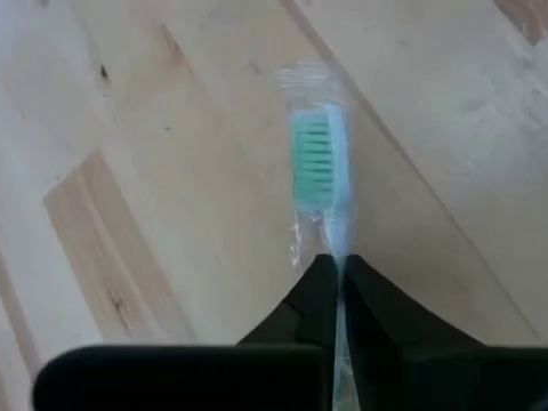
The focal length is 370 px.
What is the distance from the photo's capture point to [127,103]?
5.94 inches

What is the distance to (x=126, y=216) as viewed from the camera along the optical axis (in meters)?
0.148

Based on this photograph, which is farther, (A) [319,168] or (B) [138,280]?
(B) [138,280]

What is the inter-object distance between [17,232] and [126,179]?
0.212 feet

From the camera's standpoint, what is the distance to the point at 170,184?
0.140m

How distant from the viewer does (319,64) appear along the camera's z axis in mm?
119

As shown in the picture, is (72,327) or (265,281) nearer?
(265,281)

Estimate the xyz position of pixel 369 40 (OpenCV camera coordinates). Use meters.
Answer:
(0.030, -0.051, 0.113)

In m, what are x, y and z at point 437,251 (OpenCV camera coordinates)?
(0.046, 0.013, 0.101)

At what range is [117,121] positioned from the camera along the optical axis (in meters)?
0.152

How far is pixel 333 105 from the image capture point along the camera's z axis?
0.116 metres

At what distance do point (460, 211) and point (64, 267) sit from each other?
0.502ft

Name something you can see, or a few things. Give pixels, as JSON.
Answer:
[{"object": "clear wrapper", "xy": [315, 154]}]

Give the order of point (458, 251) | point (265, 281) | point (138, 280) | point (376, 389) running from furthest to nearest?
point (138, 280)
point (265, 281)
point (458, 251)
point (376, 389)

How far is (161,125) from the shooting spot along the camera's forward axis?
0.471ft

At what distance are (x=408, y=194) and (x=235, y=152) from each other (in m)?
0.060

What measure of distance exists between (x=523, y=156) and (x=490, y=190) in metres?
0.012

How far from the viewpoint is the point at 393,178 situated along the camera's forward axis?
0.352 feet
